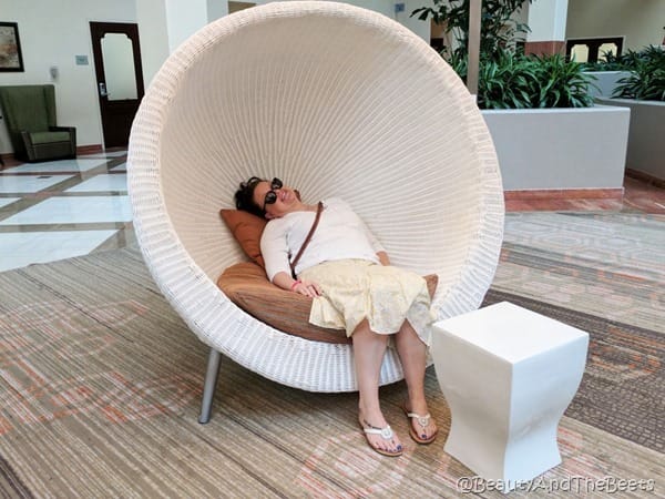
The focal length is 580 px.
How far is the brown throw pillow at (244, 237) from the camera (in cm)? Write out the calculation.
Opposite edges: (226, 208), (263, 265)
Actual size ≈ 24.5 cm
Size in pixels = √((263 - 226)² + (265 - 208)²) = 68 px
Depth = focal length · actual size / size in pixels = 580 · 24.5 / 68 = 209.0 cm
